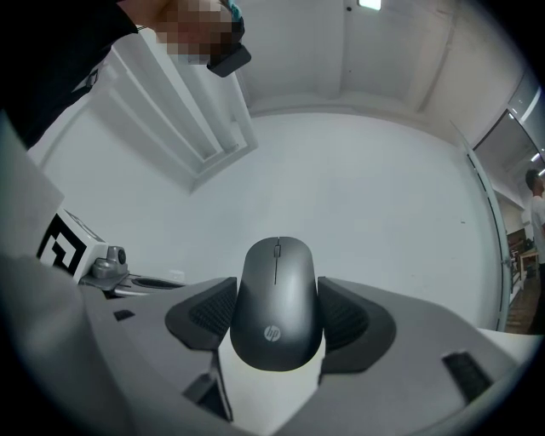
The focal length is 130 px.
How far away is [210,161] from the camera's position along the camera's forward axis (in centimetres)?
104.6

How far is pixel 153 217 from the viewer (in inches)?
26.23

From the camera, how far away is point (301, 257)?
0.326 ft

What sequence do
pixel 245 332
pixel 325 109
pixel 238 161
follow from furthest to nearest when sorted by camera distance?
pixel 325 109, pixel 238 161, pixel 245 332

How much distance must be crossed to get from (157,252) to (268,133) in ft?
4.198

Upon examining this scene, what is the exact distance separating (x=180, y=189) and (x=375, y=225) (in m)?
1.352

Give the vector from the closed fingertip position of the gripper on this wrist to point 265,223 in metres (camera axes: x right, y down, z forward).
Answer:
(-0.044, -0.014, 0.627)

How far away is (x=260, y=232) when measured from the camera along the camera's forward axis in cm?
71.9

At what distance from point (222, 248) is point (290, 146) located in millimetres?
870

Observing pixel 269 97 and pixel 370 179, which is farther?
pixel 269 97

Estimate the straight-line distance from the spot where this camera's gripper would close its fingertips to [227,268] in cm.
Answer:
66.9

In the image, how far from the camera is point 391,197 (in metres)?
0.635

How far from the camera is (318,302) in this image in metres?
0.084

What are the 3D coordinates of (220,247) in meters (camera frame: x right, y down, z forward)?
(-0.319, 0.184, 0.731)

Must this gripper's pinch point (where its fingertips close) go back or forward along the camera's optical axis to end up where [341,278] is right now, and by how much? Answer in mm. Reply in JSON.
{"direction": "forward", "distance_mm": 449}

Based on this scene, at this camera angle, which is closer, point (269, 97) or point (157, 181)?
point (157, 181)

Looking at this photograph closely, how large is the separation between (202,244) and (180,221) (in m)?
0.311

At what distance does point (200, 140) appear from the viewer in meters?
0.970

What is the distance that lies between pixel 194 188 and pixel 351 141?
1.321m

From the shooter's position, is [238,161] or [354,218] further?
[238,161]

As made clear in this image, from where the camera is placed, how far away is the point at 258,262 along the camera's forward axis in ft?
0.320

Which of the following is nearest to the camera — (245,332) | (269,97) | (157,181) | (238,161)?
(245,332)

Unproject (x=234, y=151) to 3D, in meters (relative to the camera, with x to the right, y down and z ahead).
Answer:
(-0.343, -0.571, 1.025)

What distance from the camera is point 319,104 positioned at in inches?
51.96

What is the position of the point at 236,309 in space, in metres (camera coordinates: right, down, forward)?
(-0.028, 0.068, 0.080)

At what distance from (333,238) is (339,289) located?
2.078 feet

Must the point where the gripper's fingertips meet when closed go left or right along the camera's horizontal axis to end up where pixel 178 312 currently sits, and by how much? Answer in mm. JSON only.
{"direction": "left", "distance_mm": 33}
